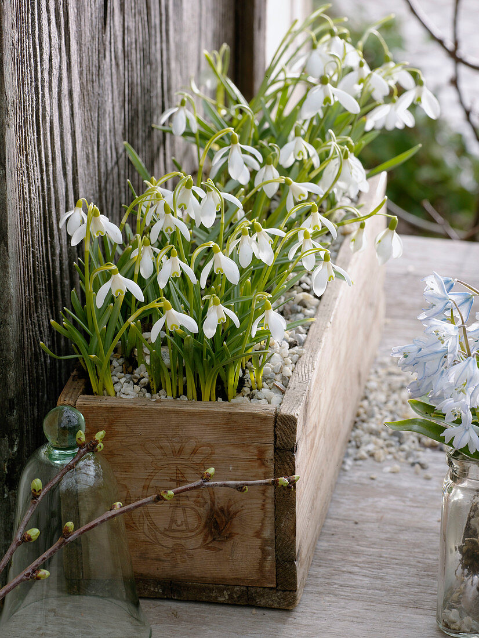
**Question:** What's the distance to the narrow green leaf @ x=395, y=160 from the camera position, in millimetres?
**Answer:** Roughly 1076 mm.

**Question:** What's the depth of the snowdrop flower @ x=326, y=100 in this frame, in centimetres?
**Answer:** 95.7 cm.

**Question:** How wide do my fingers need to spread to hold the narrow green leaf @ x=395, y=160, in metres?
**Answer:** 0.008 m

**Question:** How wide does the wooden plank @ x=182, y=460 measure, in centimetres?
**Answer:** That'd be about 12.4 cm.

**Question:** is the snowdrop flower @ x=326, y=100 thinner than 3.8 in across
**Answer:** Yes

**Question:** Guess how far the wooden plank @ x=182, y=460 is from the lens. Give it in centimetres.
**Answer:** Around 85.1 cm.

